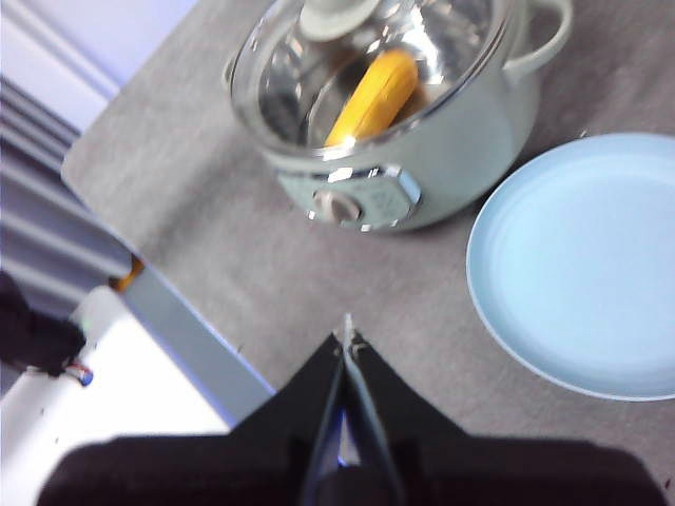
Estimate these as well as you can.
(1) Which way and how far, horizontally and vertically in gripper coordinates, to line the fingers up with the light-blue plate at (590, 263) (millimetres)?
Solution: 182 millimetres right and 64 millimetres down
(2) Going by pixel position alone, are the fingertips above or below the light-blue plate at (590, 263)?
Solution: below
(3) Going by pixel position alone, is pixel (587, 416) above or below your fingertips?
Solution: below
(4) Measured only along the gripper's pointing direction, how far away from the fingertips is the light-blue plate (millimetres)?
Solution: 211 millimetres
